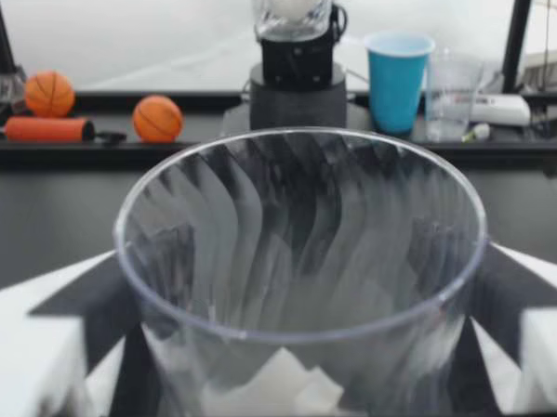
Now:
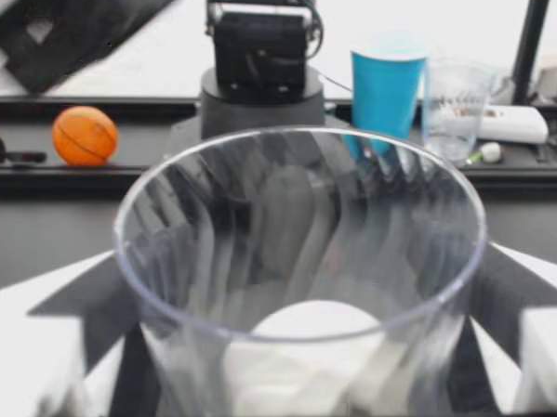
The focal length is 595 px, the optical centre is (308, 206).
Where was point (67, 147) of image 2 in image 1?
[144, 126]
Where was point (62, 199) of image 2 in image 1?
[142, 167]
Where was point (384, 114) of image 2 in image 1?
[394, 101]
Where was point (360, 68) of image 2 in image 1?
[375, 63]
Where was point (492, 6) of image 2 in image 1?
[486, 13]
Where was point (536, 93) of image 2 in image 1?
[522, 84]
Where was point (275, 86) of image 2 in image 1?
[310, 76]
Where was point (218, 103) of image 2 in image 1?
[263, 91]
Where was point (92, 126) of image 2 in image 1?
[164, 111]
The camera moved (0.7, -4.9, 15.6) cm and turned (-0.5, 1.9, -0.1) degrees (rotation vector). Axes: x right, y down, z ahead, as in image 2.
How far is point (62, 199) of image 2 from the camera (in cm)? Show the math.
Match in image 1: (142, 167)
Lens distortion: small
Without the rotation = (142, 167) rotated by (0.5, -1.9, 0.1) degrees = (120, 161)
Parallax in x = 120 - 62 = 58 px
Pixels from centre = 120 - 308 = -188 px
Depth = (focal length × move right - pixels from centre × move ahead) / parallax = (595 × 0.7 - (-188) × 15.6) / 58 = (416.5 - (-2932.8)) / 58 = 3349.3 / 58 = 57.7 cm
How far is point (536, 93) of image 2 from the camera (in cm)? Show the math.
Match in image 1: (522, 84)
Lens distortion: small
Without the rotation = (522, 84) rotated by (0.5, -1.9, 0.1) degrees = (501, 80)
Parallax in x = 501 - 536 = -35 px
Pixels from centre = 501 - 308 = 193 px
Depth = (focal length × move right - pixels from centre × move ahead) / parallax = (595 × 0.7 - 193 × 15.6) / (-35) = (416.5 - 3010.8) / (-35) = -2594.3 / (-35) = 74.1 cm
